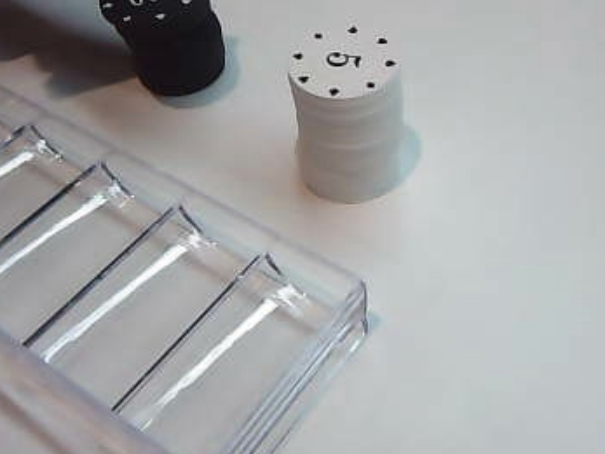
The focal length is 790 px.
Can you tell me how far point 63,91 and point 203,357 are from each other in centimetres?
16.0

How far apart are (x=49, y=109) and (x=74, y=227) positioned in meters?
0.074

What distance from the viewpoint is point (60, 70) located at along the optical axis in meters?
0.376

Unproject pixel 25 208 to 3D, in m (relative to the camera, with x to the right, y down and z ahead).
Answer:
(-0.107, -0.007, 0.322)

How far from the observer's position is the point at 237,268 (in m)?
0.289

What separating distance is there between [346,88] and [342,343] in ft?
0.277

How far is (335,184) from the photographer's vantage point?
29.5 cm

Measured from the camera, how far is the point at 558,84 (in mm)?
327

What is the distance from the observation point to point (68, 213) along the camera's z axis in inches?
12.48

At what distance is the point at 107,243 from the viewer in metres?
0.306

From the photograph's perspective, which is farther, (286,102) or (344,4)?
(344,4)

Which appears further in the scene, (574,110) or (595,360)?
(574,110)

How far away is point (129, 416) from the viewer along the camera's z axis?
0.259 metres

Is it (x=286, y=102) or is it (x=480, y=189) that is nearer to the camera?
(x=480, y=189)

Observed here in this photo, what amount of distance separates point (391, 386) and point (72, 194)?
15.2 cm

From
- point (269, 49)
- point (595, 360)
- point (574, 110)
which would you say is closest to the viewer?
point (595, 360)

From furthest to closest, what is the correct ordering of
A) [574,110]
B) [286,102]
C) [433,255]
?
[286,102]
[574,110]
[433,255]

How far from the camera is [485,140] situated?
31.3 centimetres

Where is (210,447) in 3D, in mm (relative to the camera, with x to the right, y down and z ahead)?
(-28, 67, 248)

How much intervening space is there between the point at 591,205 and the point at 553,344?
0.204 feet

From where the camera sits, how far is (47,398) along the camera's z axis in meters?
0.267

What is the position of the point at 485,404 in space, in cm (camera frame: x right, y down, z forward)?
(5.6, 5.5, 24.3)

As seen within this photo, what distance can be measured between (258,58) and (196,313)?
137 millimetres
